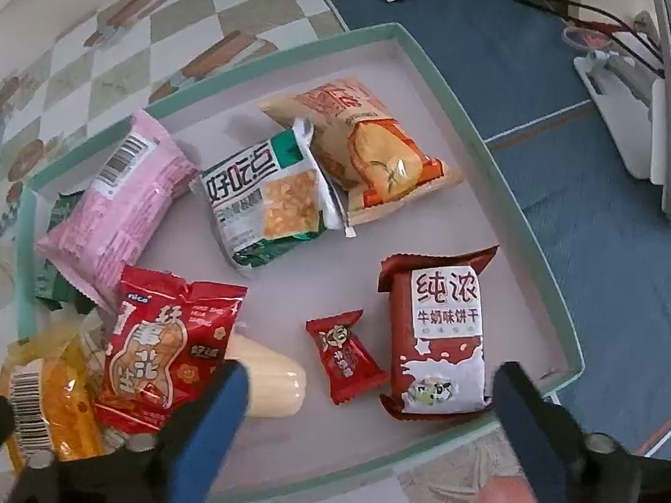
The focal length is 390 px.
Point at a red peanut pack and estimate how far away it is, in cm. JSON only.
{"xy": [161, 358], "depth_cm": 14.9}
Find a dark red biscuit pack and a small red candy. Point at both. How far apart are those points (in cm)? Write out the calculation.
Dark red biscuit pack: at (439, 339), depth ≈ 16.1 cm
Small red candy: at (345, 358), depth ≈ 17.2 cm
Gap in the image plane ≈ 4.2 cm
Depth gap = 17.2 − 16.1 = 1.1 cm
Straight-line distance = √(gap in the image plane² + depth gap²) = √(4.2² + 1.1²) = 4.3 cm
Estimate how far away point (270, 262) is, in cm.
19.9
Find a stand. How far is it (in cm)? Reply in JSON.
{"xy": [619, 117], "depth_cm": 22.4}
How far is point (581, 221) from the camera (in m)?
0.20
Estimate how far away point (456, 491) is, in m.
0.16
